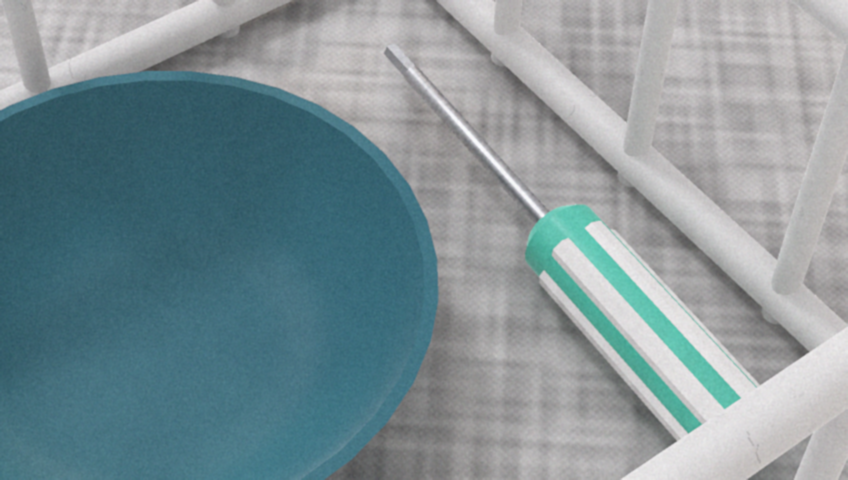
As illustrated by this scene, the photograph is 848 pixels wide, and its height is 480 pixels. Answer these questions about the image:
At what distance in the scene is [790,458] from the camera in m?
0.333

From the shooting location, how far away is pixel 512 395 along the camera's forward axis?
1.122ft

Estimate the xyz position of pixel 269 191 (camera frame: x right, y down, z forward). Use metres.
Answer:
(-0.036, -0.011, 0.362)

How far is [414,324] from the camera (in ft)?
1.051

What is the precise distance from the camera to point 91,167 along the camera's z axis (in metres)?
0.362

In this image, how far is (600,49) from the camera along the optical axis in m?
0.411

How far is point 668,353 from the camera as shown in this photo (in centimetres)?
32.6

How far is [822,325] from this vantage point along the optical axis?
34.1 cm

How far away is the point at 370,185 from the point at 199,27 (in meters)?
0.082

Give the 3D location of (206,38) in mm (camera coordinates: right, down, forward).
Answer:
(-57, -52, 403)

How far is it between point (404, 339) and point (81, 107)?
9.8cm

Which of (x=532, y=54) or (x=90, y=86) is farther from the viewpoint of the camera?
(x=532, y=54)

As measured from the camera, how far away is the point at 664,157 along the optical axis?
0.387 m

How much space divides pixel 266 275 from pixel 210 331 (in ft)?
0.064

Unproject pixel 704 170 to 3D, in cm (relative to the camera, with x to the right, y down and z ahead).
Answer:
(7.0, -1.7, 38.5)

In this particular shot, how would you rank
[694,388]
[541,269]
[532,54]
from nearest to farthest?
1. [694,388]
2. [541,269]
3. [532,54]

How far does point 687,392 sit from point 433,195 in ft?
0.289

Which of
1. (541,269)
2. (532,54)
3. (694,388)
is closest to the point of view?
(694,388)

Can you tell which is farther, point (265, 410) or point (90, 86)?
point (90, 86)

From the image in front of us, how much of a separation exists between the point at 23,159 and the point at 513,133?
0.394 ft

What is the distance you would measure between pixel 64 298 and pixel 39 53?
0.207ft

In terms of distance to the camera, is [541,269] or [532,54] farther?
[532,54]

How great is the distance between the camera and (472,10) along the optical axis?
40.3 cm
